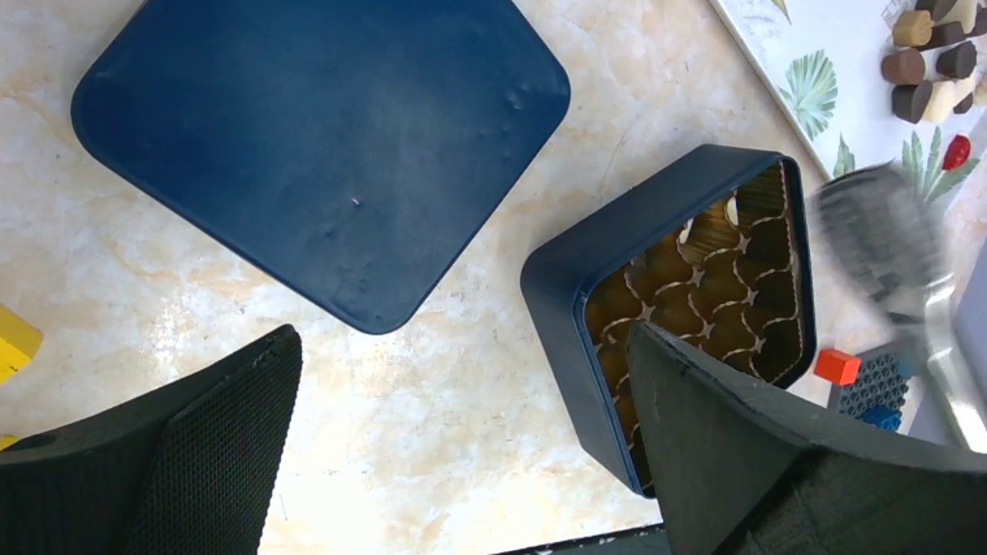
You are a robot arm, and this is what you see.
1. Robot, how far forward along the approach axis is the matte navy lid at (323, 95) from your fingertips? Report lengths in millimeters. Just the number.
148
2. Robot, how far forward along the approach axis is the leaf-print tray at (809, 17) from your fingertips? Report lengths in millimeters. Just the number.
308
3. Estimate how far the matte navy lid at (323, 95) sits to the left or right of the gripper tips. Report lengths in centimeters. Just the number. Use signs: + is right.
-6.6
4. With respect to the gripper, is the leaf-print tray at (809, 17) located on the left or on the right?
right
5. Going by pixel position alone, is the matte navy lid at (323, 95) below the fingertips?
no
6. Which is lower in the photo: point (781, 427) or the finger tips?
point (781, 427)
